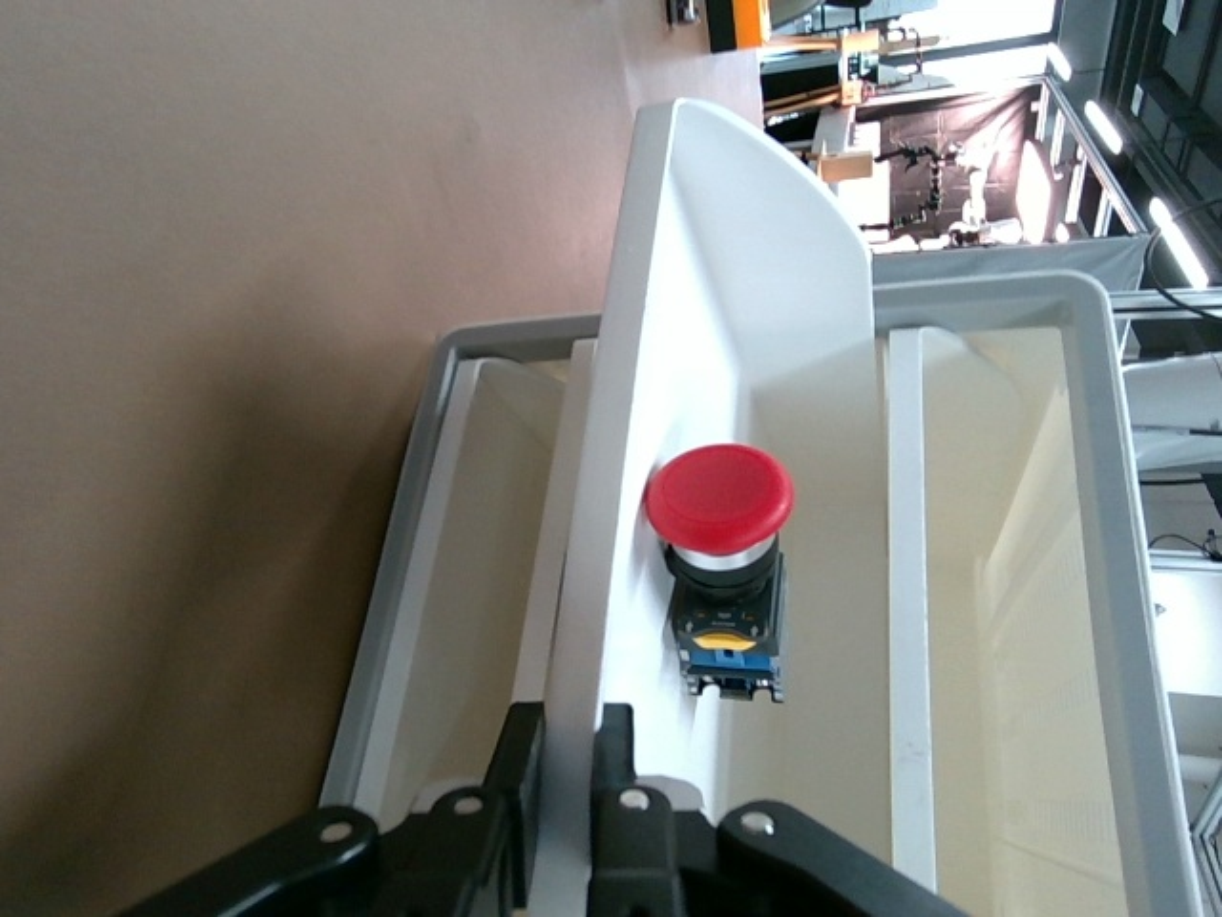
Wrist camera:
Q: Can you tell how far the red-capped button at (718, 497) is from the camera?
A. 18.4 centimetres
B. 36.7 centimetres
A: A. 18.4 centimetres
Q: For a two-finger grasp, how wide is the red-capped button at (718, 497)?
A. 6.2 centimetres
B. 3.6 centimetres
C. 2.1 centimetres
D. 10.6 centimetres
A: B. 3.6 centimetres
